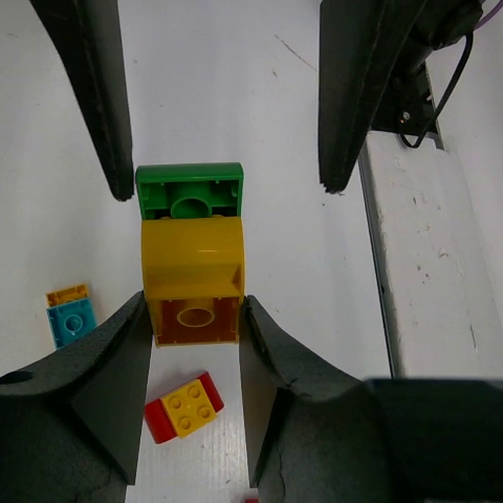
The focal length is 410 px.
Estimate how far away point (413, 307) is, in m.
0.41
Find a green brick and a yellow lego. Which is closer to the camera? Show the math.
Green brick: at (177, 191), depth ≈ 12.6 cm
Yellow lego: at (189, 409), depth ≈ 30.0 cm
Depths: 12.6 < 30.0
Closer: green brick
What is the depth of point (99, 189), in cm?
37.5
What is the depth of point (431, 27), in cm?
40.7
